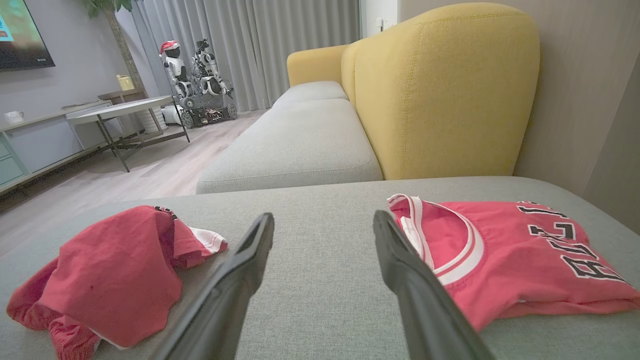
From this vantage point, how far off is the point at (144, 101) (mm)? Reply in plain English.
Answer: The point at (144, 101) has a depth from the camera of 2151 millimetres.
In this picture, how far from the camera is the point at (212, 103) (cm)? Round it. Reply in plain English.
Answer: The range from the camera to the point at (212, 103) is 328 centimetres.
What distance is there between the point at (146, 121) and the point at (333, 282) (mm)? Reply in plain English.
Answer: Taking depth into account, the point at (146, 121) and the point at (333, 282) are 3649 millimetres apart.
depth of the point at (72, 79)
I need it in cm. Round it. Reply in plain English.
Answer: The z-distance from the camera to the point at (72, 79) is 238 centimetres.
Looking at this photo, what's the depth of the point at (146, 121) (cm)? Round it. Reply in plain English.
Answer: The camera is separated from the point at (146, 121) by 301 centimetres.
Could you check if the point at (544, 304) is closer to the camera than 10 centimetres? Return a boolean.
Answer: False
